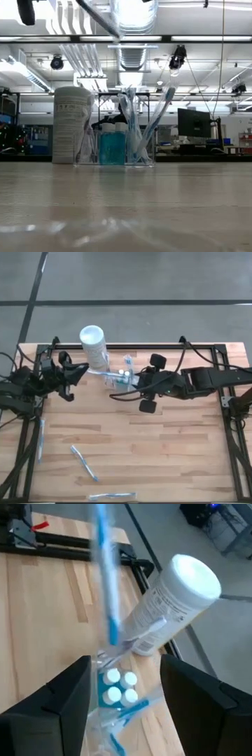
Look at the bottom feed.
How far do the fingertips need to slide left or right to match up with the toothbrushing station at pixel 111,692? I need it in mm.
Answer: Left 7 millimeters.
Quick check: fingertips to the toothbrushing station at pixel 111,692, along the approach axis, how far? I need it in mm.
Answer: About 192 millimeters.
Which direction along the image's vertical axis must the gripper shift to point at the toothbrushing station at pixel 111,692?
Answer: Down.
